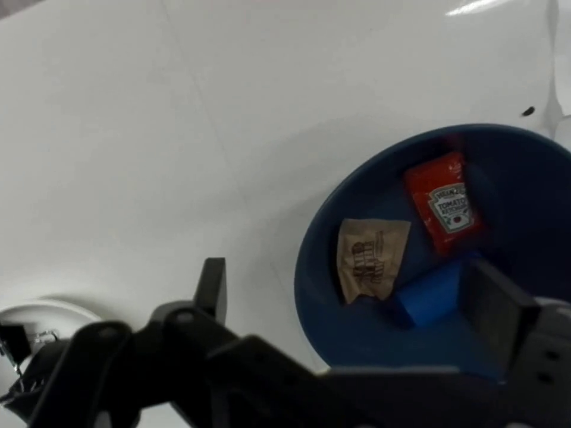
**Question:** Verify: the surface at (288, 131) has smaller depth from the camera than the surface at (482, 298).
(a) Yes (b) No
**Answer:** (b) No

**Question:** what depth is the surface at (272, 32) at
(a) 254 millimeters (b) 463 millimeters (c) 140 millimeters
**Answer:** (a) 254 millimeters

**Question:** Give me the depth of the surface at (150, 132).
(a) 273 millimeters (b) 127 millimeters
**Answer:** (a) 273 millimeters

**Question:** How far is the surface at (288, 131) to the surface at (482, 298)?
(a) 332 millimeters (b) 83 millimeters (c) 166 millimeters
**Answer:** (c) 166 millimeters

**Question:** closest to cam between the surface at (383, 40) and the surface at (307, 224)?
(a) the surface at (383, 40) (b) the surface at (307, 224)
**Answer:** (a) the surface at (383, 40)

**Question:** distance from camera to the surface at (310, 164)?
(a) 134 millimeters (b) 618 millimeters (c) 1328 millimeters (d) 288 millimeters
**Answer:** (d) 288 millimeters

